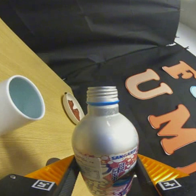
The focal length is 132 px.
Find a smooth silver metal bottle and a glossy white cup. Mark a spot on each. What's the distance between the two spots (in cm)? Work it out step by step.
Smooth silver metal bottle: pixel (105, 149), depth ≈ 10.1 cm
Glossy white cup: pixel (4, 107), depth ≈ 11.8 cm
Difference in the image plane ≈ 11.8 cm
Depth difference = 11.8 - 10.1 = 1.7 cm
Straight-line distance = √(difference in the image plane² + depth difference²) = √(11.8² + 1.7²) = 11.9 cm
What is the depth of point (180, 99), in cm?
80.3
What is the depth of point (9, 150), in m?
0.180
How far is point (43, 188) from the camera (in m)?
0.068
